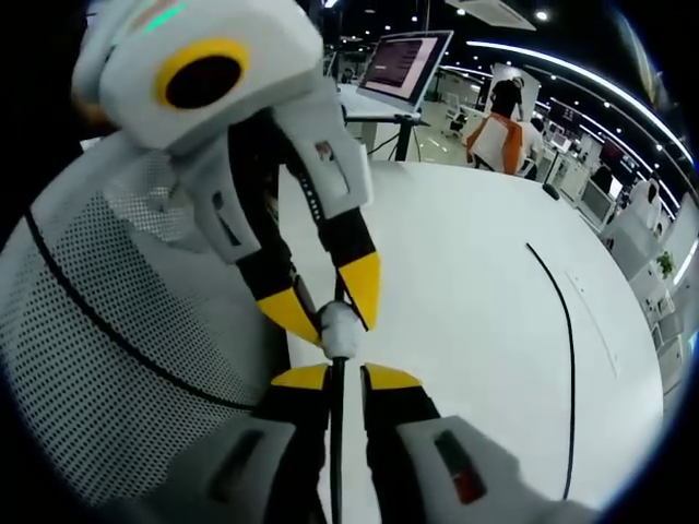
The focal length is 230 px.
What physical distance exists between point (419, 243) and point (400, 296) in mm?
111

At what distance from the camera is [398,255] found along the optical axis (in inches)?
12.88

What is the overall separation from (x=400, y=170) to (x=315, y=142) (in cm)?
49.9

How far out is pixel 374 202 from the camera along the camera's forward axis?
0.42 metres

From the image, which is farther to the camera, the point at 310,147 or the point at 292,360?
the point at 292,360

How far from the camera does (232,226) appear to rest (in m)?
0.10

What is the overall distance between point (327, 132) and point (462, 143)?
4.91 m

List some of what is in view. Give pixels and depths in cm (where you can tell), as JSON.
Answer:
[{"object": "gland", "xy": [340, 329], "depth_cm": 11.8}, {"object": "cable", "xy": [333, 438]}]

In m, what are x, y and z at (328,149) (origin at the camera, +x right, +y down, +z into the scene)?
(-0.010, -0.050, 0.092)

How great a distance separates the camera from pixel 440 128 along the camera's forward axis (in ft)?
13.48

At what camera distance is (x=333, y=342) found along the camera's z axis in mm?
114

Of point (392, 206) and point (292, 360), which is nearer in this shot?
point (292, 360)

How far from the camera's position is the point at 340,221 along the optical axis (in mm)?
104

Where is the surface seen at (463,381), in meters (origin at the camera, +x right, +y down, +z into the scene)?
(0.124, 0.129, 0.207)

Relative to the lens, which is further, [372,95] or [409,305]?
[372,95]

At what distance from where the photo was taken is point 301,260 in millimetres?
304

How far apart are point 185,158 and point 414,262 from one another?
300 millimetres

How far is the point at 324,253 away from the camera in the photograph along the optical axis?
31.6 centimetres
